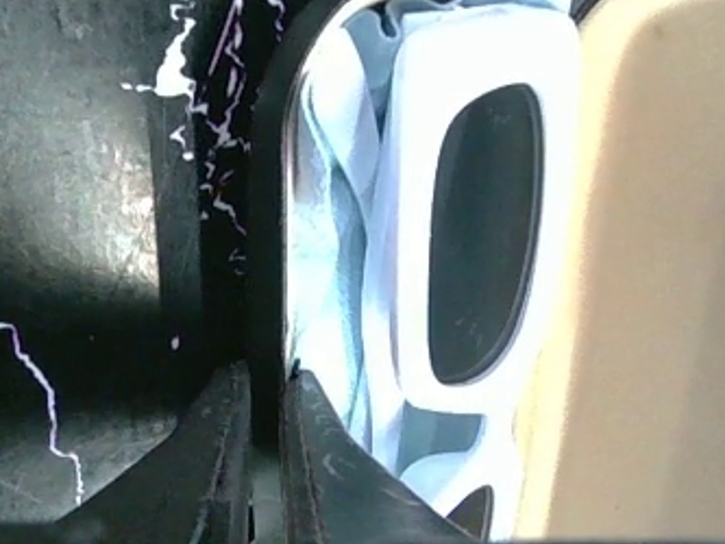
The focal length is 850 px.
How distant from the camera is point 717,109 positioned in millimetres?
148

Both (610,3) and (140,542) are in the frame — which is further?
(610,3)

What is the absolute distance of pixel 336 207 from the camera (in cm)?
12.4

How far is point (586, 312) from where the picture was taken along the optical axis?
16.6 cm

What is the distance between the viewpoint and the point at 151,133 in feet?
0.404

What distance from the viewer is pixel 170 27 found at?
12.0 cm

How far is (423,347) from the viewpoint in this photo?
132mm

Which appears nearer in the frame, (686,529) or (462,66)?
(462,66)

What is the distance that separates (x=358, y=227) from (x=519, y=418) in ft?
0.192

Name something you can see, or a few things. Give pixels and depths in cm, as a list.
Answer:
- white-framed sunglasses (480,240): 14.1 cm
- light-blue cloth (336,186): 12.2 cm

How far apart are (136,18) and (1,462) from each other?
0.068 metres

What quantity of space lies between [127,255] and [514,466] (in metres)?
0.084

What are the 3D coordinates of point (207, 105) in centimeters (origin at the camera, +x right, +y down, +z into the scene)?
(-2.4, -2.5, 12.9)

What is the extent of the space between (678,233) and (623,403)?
0.034m

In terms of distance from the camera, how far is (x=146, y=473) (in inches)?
3.68

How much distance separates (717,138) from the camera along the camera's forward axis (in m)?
0.149

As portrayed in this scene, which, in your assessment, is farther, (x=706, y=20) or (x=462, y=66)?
(x=706, y=20)

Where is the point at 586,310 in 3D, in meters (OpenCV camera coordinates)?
(0.042, 0.007, 0.166)
